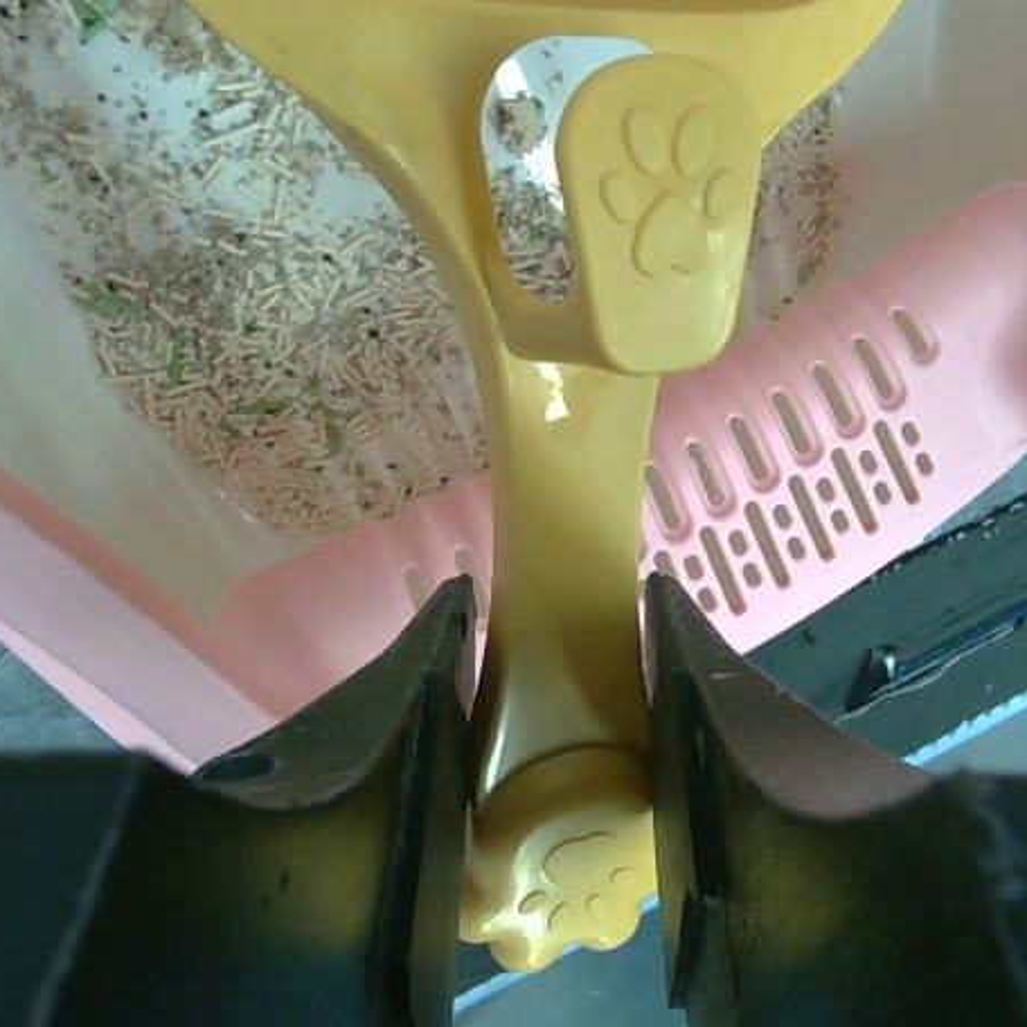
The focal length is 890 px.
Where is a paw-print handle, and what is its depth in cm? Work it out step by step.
Location: (661, 136)
Opposite edges: (659, 55), (659, 372)
Size in the image = 372 - 55 = 317 px
True size ~ 3.0 cm
Depth = focal length * true size / size in the image = 890 * 3.0 / 317 = 8.4 cm
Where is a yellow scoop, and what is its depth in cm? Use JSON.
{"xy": [390, 37], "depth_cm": 8.4}
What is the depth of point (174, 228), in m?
0.226
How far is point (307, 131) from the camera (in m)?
0.227
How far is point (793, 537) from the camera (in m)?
0.218
